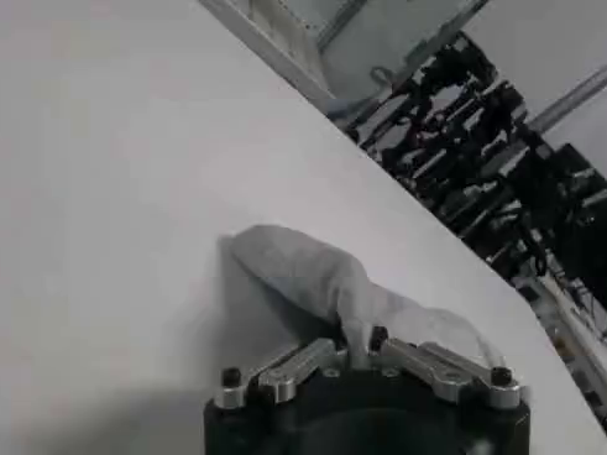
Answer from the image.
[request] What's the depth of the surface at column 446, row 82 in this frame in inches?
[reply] Approximately 43.4 inches.
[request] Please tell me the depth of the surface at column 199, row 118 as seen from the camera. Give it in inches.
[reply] Approximately 12.7 inches.
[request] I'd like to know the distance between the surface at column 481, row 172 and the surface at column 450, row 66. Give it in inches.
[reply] Approximately 22.2 inches.
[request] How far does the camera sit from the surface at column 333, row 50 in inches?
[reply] Approximately 45.3 inches.
